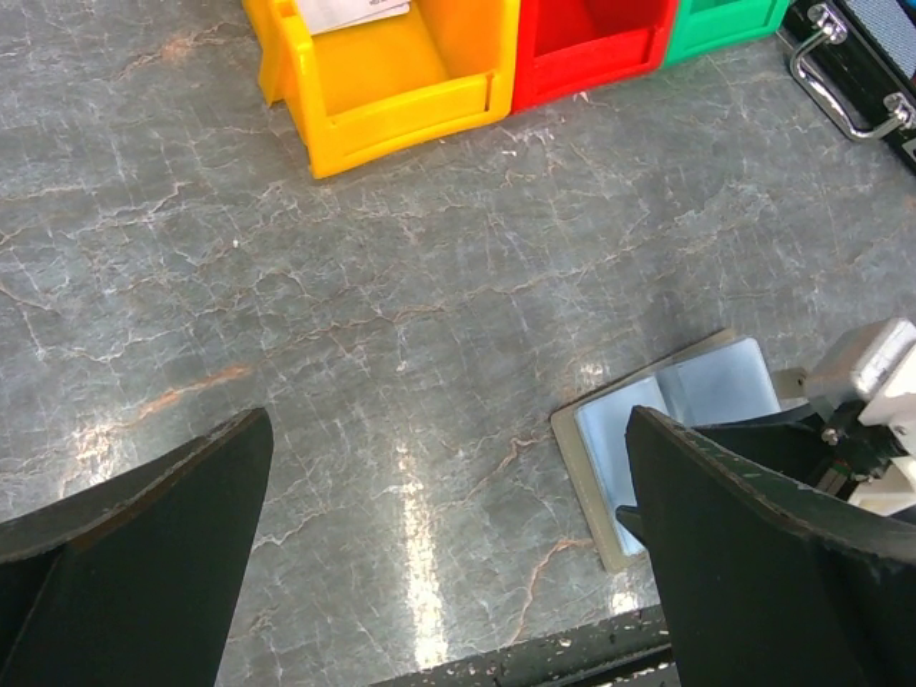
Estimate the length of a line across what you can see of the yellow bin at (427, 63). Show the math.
Real size ≈ 13.0 cm
Edges: (262, 88), (511, 88)
Size in the image = 511 − 262 = 249 px
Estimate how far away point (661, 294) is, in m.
0.41
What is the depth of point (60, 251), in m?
0.28
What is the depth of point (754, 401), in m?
0.42
